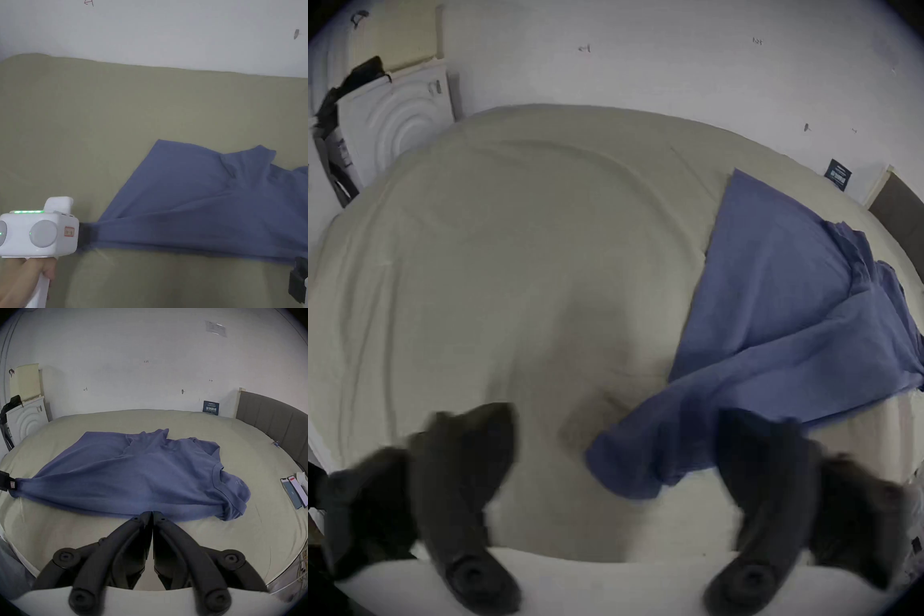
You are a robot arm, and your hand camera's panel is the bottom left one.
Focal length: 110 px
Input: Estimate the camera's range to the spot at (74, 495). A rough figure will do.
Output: 7 in
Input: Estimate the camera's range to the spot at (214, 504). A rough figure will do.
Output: 7 in
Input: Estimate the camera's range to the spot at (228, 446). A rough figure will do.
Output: 16 in
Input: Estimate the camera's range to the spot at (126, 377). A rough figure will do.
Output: 33 in
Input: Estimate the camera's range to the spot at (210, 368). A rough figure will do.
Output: 29 in
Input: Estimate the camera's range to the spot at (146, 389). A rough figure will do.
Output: 36 in
